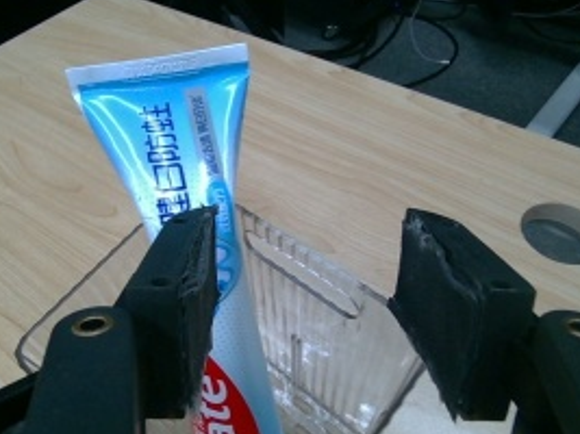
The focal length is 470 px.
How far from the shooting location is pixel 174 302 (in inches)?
2.81

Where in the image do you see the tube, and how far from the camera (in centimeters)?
(185, 155), 15.1 centimeters

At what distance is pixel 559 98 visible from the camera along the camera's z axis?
1348 mm

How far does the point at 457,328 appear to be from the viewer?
0.079 meters

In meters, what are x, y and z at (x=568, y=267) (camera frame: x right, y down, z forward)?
(0.166, 0.031, 0.287)

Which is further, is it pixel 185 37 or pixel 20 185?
pixel 185 37

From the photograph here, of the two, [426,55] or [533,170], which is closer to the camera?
[533,170]

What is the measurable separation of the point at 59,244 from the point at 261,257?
19.6 cm

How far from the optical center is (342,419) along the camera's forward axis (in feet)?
0.767

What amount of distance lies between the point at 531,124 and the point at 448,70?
347 mm

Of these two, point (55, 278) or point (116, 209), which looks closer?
point (55, 278)

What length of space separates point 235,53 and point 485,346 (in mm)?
122

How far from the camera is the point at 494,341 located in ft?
0.245

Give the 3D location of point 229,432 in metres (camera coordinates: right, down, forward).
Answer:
(-0.020, 0.072, 0.155)

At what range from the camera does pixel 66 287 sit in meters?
0.292

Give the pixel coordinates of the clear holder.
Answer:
[322,317]

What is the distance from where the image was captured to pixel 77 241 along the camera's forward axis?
316 mm

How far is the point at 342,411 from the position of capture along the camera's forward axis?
0.774 feet

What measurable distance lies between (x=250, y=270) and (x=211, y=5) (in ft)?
4.341
